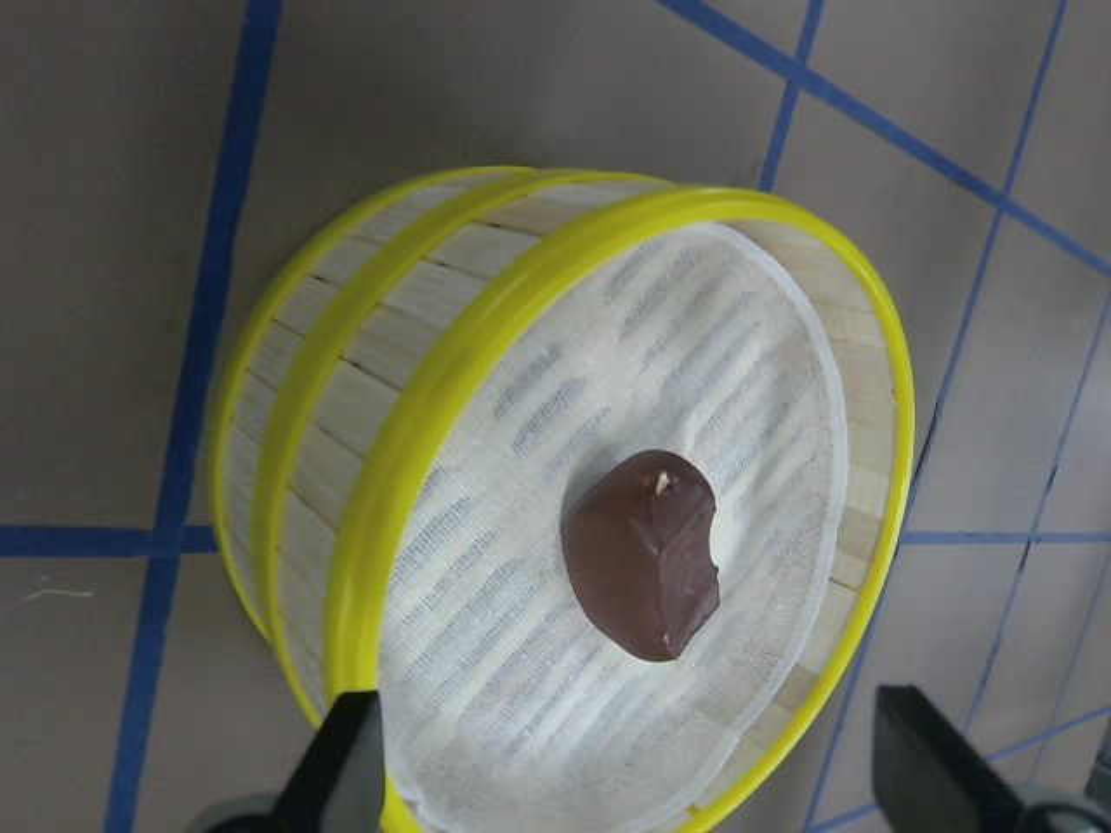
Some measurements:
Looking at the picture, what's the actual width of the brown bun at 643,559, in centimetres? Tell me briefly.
Measured across, the brown bun at 643,559 comes to 4.6 centimetres.
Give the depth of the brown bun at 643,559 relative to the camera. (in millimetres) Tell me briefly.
The brown bun at 643,559 is at a depth of 241 millimetres.
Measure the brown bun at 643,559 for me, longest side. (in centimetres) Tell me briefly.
Physically, the brown bun at 643,559 is about 6.6 centimetres in length.
